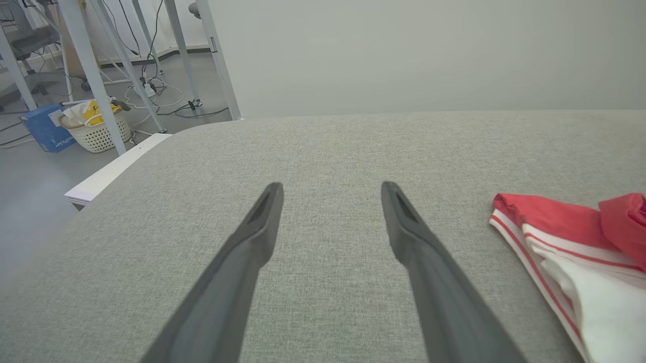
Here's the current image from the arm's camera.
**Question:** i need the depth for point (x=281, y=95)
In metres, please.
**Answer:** 0.662

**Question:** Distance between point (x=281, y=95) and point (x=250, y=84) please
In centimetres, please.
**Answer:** 8.8

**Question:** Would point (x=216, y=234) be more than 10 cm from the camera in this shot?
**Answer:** Yep

